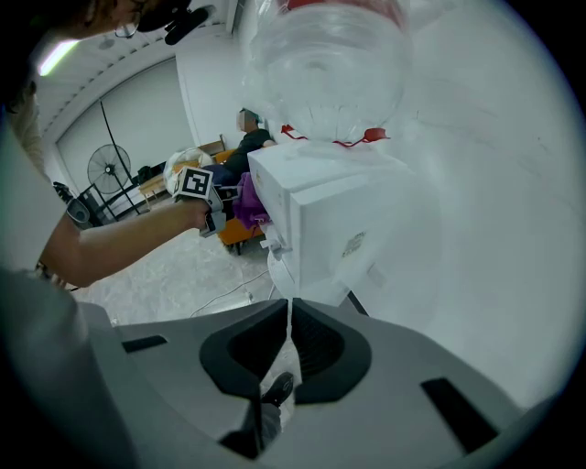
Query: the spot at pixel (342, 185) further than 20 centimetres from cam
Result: No
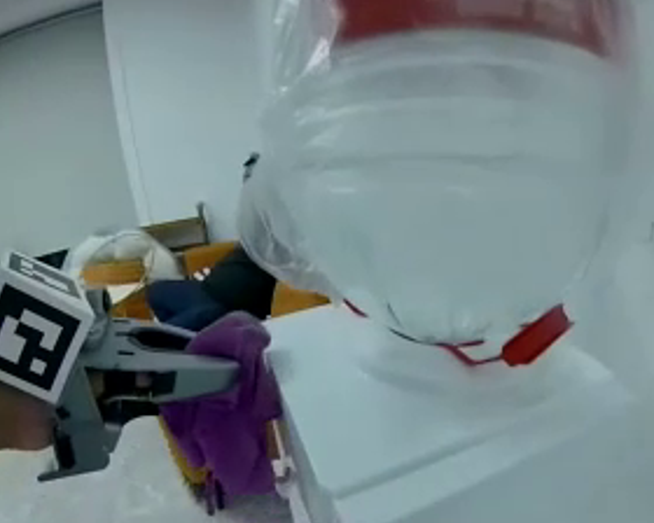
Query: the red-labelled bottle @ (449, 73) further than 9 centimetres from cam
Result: Yes
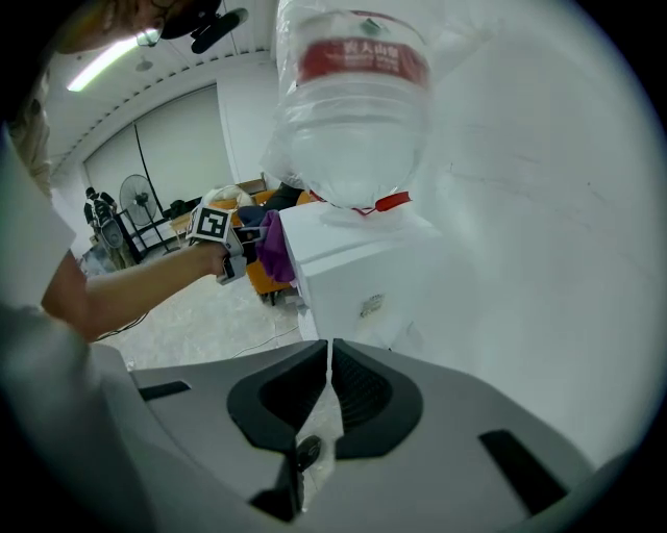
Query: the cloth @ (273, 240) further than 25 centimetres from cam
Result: Yes
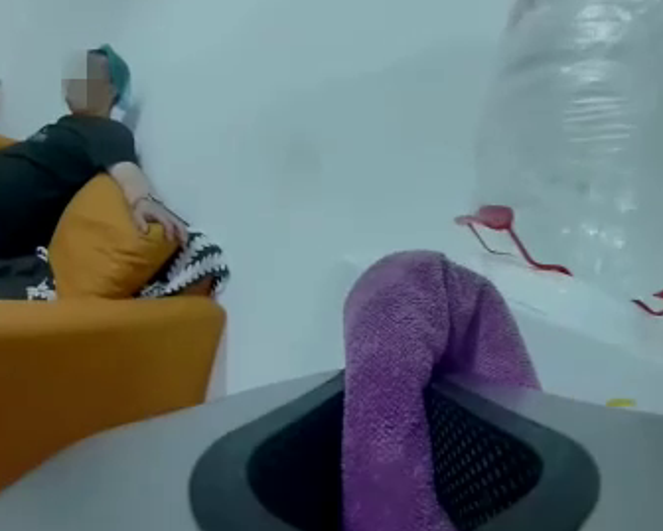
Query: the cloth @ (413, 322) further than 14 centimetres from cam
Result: No
